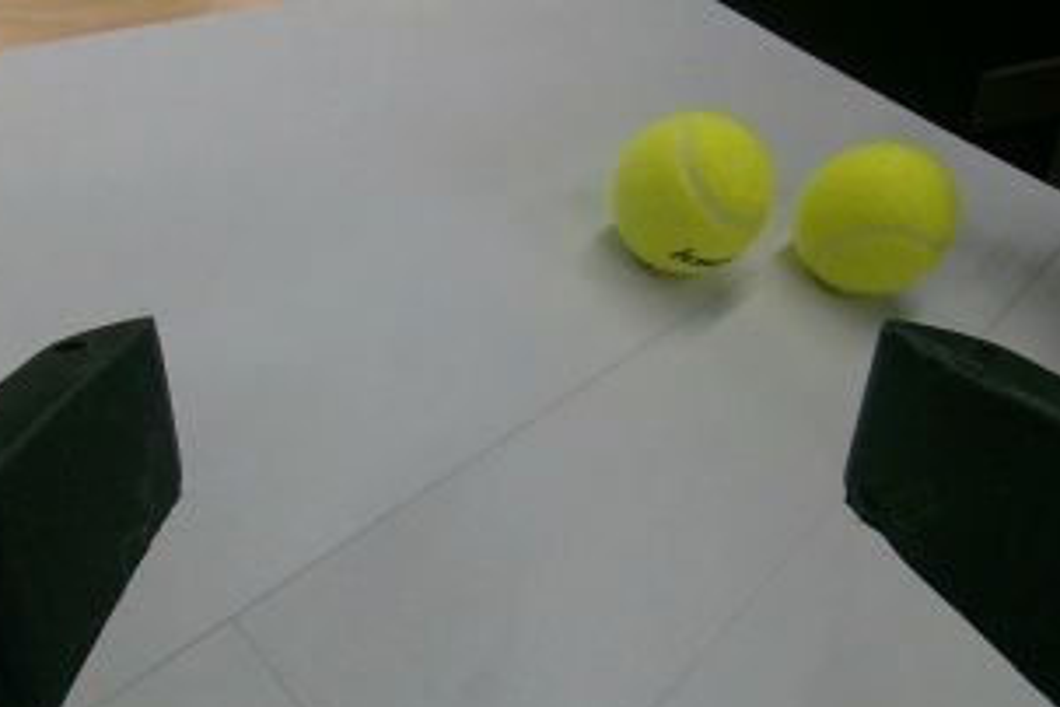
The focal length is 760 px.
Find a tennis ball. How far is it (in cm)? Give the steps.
Position in the image: (694, 173)
Opposite edges: (621, 226), (769, 153)
Size in the image = √((769 - 621)² + (226 - 153)²) = 165 px
Actual size ≈ 6.4 cm
Depth = focal length · actual size / size in the image = 760 · 6.4 / 165 = 29.5 cm
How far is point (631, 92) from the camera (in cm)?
45.1
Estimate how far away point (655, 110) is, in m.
0.442
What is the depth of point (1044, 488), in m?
0.069
